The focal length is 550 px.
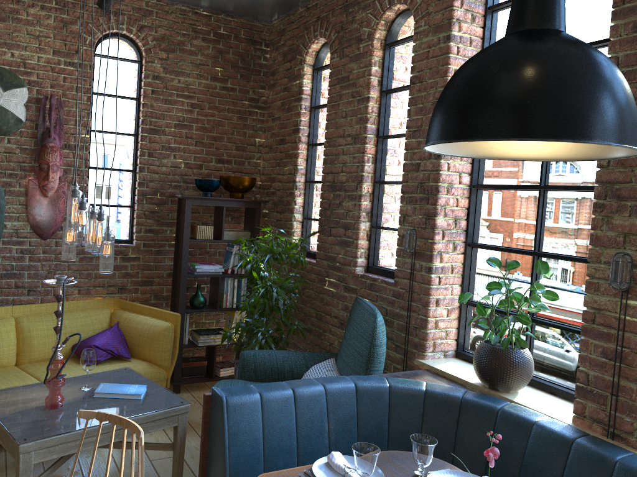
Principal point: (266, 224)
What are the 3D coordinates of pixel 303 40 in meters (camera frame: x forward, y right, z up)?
(4.52, 0.30, 1.52)

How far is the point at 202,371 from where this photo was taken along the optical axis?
4.76m

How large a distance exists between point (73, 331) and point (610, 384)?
3.50m

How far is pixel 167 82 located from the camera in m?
4.72

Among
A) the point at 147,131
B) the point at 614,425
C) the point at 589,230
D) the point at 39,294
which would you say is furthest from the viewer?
the point at 147,131

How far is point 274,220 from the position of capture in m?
4.87

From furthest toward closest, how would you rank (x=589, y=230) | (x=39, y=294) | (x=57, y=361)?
1. (x=39, y=294)
2. (x=57, y=361)
3. (x=589, y=230)

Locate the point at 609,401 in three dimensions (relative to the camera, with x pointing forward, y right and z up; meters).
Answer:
(2.22, 1.39, -0.72)

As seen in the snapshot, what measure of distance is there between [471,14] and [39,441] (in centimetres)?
319

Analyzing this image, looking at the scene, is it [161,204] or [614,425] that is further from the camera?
[161,204]

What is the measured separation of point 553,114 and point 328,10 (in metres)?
3.30

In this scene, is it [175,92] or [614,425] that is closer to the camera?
[614,425]

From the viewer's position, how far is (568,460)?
85.0 inches

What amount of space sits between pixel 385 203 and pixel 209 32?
7.64 feet

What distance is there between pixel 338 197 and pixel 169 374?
1.85 m

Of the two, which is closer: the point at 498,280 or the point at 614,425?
the point at 614,425

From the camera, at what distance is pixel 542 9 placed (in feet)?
4.54

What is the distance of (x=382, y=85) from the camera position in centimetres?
375

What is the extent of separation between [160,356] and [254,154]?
2.04 meters

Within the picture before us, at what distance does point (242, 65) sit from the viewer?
16.5 ft

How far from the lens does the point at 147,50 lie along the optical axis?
15.2 ft

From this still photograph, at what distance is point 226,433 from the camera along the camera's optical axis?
234cm

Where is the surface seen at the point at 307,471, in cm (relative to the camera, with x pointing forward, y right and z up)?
(208, 16, -94)
